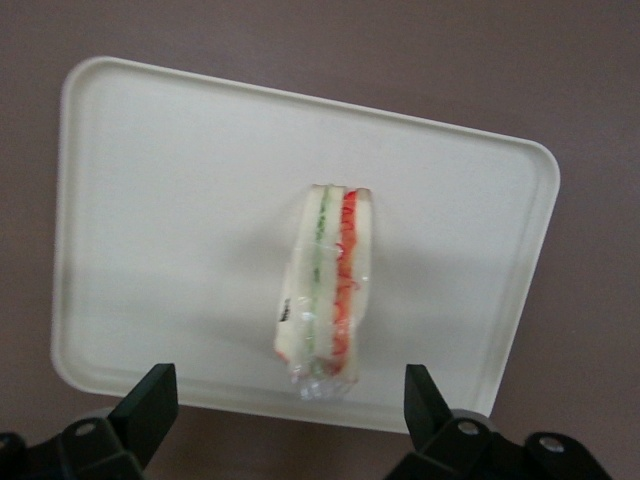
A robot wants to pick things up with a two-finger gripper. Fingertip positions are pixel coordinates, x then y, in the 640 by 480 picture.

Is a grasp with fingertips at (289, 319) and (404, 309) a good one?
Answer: No

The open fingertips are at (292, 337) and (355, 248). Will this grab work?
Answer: No

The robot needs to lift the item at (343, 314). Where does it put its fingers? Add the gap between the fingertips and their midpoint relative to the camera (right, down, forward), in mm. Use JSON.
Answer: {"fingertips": [[266, 287], [378, 301]], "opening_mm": 76, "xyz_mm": [0, 33, 262]}

